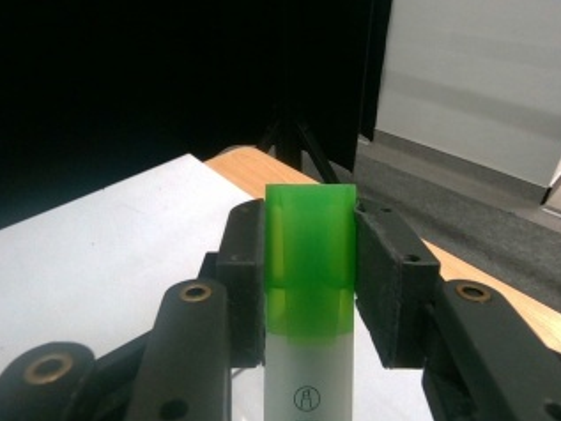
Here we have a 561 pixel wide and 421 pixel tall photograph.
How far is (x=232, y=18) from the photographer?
1139mm

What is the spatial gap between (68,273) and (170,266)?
0.316 ft

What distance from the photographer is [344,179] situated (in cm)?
167.2

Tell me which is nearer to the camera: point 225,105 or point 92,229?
point 92,229

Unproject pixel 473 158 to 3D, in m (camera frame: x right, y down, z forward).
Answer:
(0.823, -0.223, 1.644)

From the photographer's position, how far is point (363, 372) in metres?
0.27

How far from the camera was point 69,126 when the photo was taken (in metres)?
0.92

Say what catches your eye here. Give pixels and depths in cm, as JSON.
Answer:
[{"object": "green cap", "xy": [310, 244], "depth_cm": 8.9}]

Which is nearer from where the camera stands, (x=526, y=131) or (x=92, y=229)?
(x=92, y=229)

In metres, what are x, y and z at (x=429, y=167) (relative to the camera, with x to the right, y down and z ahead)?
(0.673, -0.197, 1.747)

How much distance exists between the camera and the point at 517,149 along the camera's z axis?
1490 millimetres

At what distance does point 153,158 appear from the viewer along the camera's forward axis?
114.2 centimetres

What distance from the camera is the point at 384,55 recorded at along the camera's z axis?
1.75 m

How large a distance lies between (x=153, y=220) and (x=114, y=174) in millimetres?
736

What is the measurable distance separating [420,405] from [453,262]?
0.548ft

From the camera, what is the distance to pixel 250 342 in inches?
2.94

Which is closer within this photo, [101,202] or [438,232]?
[101,202]

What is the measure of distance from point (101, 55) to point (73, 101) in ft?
0.42
